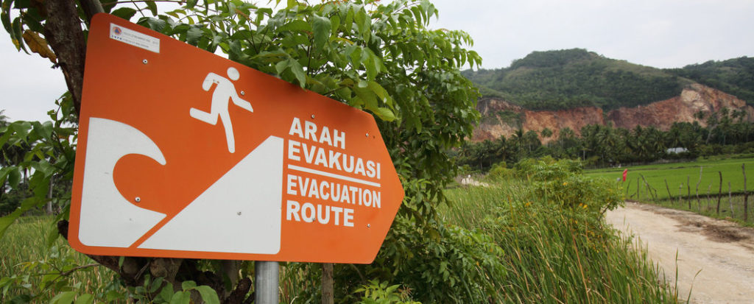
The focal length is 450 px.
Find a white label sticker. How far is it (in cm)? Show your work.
Pixel: (134, 37)
Endpoints: (110, 29), (159, 47)
Size in pixels = sqrt((159 - 110)^2 + (47 - 29)^2) = 52 px
Real size: about 11.6 cm
Distance from the camera = focal length * real size / size in pixels = 450 * 11.6 / 52 = 100.4 cm
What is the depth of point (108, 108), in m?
0.931
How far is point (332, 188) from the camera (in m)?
1.326
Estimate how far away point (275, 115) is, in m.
1.210
